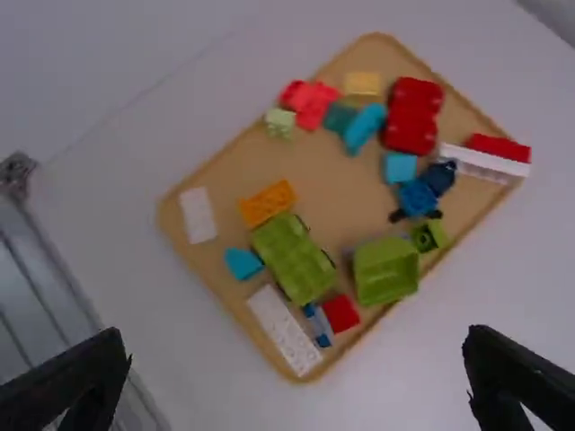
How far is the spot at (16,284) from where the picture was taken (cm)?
36.8 centimetres

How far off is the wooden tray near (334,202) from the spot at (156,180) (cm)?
21.9 centimetres

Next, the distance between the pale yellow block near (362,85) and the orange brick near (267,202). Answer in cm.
18.9 centimetres

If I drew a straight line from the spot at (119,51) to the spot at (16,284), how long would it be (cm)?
27.9 centimetres

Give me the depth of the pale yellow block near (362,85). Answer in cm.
43.0 centimetres

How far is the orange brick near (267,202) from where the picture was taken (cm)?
39.1 centimetres

